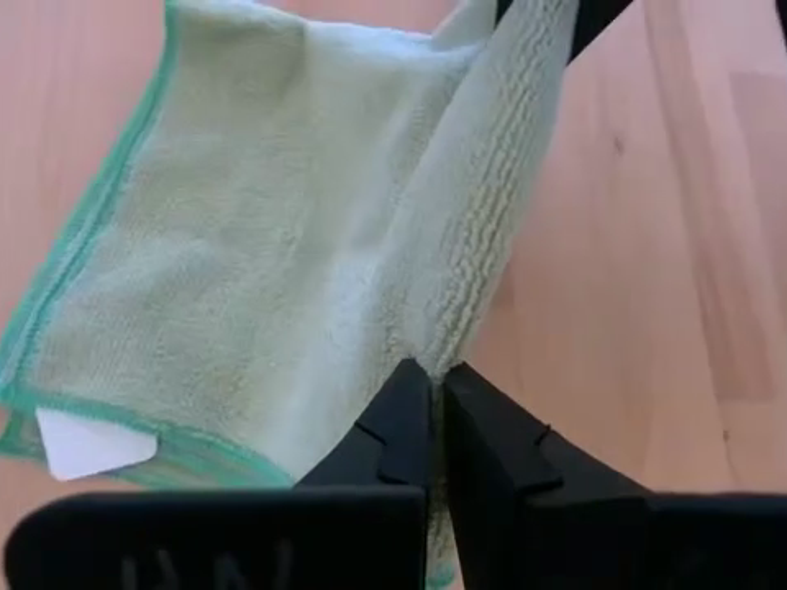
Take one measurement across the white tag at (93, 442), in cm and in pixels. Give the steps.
True size ≈ 1.9 cm
Opposite edges: (86, 476), (98, 420)
Size in pixels = √((98 - 86)² + (476 - 420)²) = 57 px
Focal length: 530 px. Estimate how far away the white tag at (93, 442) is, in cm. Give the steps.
Distance = focal length × true size / size in pixels = 530 × 1.9 / 57 = 17.7 cm
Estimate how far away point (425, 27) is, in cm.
26.4
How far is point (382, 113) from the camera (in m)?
0.231
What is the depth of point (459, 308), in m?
0.113
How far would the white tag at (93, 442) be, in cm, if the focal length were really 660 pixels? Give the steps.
Distance = focal length × true size / size in pixels = 660 × 1.9 / 57 = 22.0 cm
